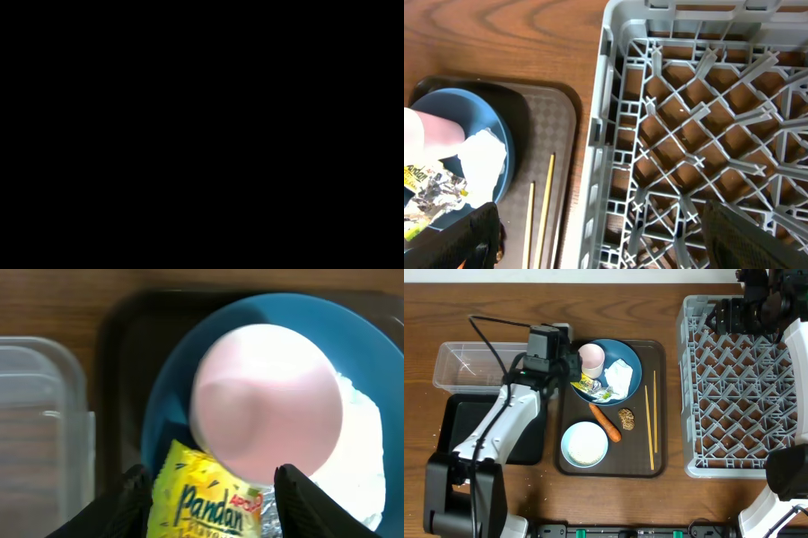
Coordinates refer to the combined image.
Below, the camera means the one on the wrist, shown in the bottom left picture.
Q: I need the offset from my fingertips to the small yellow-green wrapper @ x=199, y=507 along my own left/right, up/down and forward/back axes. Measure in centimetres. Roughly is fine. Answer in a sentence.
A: It's 1 cm to the left, 6 cm down and 4 cm forward.
